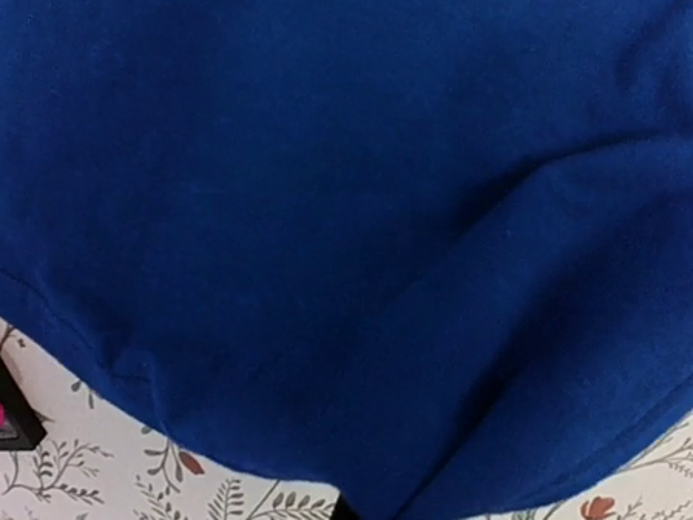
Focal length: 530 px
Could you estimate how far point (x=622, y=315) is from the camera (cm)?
It's 9.8 centimetres away.

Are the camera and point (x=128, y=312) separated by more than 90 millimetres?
yes

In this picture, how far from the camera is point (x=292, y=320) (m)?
It's 0.130 metres away.

